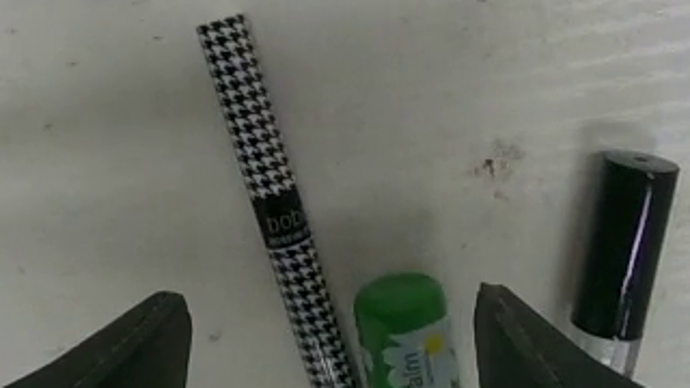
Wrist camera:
**If the photo is revealed on screen with an upward wipe, which of the black cap at [630, 203] or the green tube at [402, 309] shows up first?**
the green tube

**Coming at the black cap at [630, 203] from the same side as the green tube: is that the right or left in the camera image?**
left

**If the green tube were turned to face away from the black cap at [630, 203], which way would it face in the image, right or left?**
left

